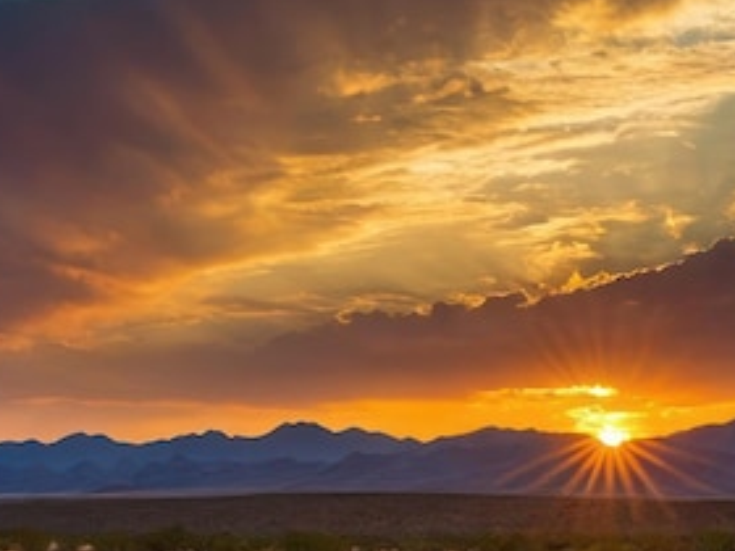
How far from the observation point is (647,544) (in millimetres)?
35369

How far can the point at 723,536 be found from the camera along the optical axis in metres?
53.1

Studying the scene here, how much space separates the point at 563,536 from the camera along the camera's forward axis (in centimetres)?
6559

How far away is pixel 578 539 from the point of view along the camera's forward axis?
204 ft

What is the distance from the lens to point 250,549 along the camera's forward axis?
6090cm
